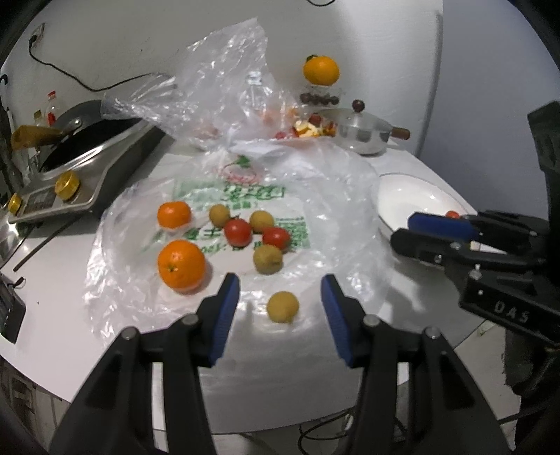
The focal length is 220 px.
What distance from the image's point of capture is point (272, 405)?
110 mm

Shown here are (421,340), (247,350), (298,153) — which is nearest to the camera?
(421,340)

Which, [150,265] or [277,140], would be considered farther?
[277,140]

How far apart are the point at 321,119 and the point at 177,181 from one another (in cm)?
31.6

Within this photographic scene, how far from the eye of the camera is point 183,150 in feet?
1.371

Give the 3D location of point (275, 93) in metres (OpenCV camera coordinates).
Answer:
(-0.006, -0.252, 0.352)

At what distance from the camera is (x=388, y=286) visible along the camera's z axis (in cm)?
18.6

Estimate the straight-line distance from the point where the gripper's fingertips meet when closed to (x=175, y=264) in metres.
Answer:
0.085

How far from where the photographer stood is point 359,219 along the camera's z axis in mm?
224

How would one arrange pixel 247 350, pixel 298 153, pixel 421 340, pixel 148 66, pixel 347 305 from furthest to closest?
pixel 148 66 > pixel 298 153 > pixel 247 350 > pixel 347 305 > pixel 421 340

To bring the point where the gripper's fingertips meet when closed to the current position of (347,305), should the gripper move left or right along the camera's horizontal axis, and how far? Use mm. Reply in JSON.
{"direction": "right", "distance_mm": 32}

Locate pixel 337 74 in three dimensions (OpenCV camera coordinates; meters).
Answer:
(0.158, -0.404, 0.449)

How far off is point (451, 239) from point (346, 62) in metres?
0.699

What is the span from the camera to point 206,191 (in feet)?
0.931

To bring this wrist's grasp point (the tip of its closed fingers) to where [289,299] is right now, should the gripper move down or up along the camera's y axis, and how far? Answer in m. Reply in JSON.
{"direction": "down", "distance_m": 0.021}

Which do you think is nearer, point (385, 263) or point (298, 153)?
point (385, 263)

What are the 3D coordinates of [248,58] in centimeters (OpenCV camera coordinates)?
(-5.4, -30.2, 29.6)

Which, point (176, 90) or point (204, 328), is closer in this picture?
point (204, 328)

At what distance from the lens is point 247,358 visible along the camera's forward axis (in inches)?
5.39

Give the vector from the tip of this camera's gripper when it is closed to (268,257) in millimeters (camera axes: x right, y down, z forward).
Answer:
(-8, -8, 56)

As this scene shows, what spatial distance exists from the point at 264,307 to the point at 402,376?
0.134 metres

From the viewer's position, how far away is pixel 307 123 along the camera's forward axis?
0.490m

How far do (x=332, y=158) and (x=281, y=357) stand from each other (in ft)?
0.747

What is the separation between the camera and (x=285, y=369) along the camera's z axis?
0.131 meters

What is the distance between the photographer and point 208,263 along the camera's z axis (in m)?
0.205

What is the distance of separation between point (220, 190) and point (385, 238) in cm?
22.4

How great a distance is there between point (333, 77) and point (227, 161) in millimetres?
405
